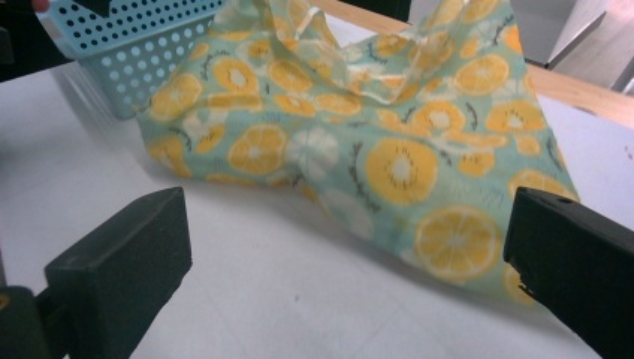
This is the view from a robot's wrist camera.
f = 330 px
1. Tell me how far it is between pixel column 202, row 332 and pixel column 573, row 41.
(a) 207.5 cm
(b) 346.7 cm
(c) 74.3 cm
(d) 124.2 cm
a
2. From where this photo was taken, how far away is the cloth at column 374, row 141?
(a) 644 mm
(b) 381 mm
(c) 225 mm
c
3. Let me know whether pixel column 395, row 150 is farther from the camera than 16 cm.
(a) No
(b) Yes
b
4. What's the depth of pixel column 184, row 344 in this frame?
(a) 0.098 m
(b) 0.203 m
b
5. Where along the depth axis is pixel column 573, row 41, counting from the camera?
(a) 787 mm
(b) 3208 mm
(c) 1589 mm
c
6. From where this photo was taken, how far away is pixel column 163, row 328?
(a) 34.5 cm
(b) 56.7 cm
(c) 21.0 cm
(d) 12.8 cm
c
